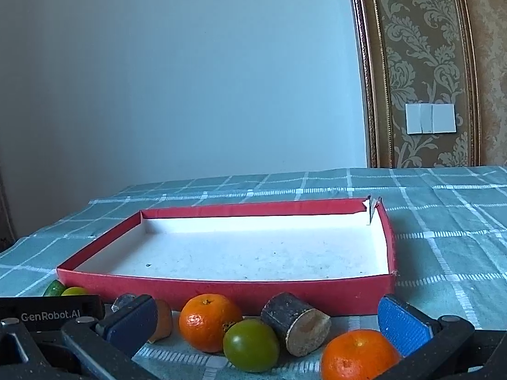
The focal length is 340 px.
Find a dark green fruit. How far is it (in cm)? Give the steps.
Pixel: (250, 341)
Edges: (223, 345), (279, 345)
Apparent size = 279 - 223 = 56 px
Actual size ≈ 3.4 cm
Depth = focal length * actual size / apparent size = 340 * 3.4 / 56 = 20.6 cm
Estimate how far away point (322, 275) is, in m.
0.310
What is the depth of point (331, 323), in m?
0.241
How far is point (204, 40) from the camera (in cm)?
87.7
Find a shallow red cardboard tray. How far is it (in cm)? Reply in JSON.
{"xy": [329, 252], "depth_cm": 35.0}
